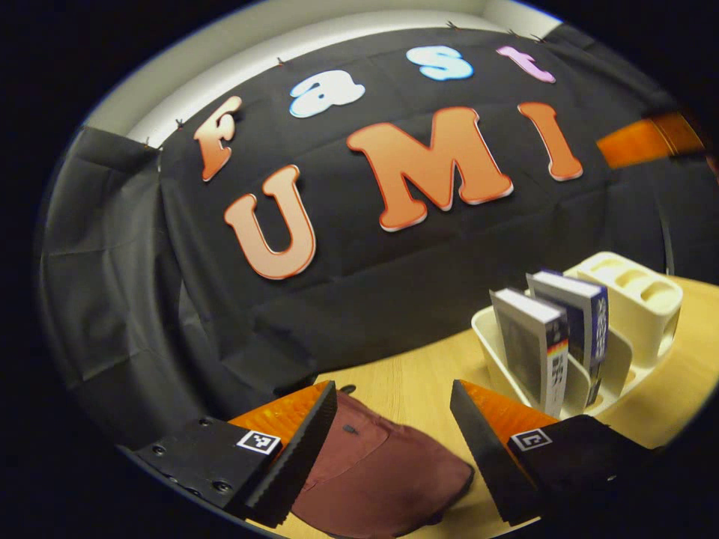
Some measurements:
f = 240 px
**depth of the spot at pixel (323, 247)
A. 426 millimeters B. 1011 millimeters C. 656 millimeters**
A. 426 millimeters

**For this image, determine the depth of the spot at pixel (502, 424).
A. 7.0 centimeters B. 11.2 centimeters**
A. 7.0 centimeters

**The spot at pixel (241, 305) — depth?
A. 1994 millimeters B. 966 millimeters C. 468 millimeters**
C. 468 millimeters

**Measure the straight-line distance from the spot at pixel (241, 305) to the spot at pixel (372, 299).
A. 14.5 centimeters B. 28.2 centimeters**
B. 28.2 centimeters

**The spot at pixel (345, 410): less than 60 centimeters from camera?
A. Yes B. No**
A. Yes

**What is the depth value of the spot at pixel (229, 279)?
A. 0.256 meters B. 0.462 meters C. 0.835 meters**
B. 0.462 meters

